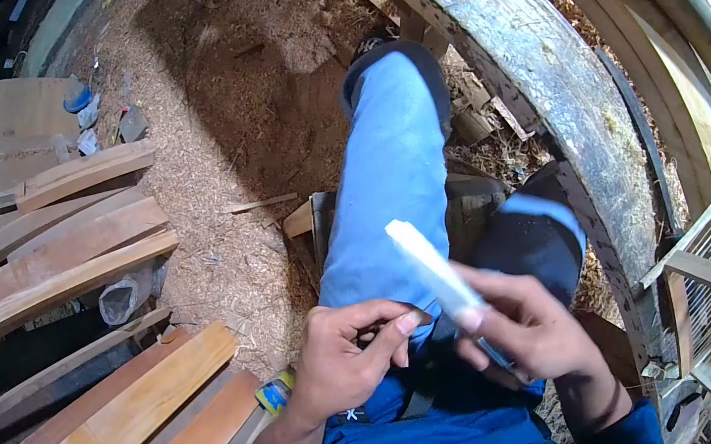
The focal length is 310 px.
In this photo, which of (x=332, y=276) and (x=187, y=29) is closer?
(x=332, y=276)

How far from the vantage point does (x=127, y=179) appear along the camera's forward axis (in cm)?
95.8

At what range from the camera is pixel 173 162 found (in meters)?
0.925

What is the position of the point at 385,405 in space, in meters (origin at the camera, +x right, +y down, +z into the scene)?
(0.032, 0.209, 0.301)

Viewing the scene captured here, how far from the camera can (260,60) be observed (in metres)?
0.889

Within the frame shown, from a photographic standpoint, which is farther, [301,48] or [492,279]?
[301,48]

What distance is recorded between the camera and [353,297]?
0.334m

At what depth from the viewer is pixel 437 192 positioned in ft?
1.109

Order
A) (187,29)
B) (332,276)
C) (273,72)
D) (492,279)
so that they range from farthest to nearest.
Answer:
(187,29) → (273,72) → (332,276) → (492,279)

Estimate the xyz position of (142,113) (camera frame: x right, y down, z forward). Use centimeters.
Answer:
(-89.4, -46.6, 98.4)

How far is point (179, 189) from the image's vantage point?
0.919m

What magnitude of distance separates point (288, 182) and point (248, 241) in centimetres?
21.1

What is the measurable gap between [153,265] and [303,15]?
976mm

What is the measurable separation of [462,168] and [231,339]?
2.850 feet

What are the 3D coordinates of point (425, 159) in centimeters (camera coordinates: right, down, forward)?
(7.5, -6.9, 32.3)

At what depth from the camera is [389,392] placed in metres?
0.301

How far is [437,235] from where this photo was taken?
353 mm

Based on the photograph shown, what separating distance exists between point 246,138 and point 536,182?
0.802 meters

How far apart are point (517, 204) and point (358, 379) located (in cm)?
41.9

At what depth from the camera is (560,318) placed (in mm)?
182

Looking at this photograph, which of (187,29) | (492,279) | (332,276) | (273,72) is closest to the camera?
(492,279)

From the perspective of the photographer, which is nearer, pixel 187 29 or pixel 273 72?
pixel 273 72

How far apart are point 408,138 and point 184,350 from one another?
2.706 feet
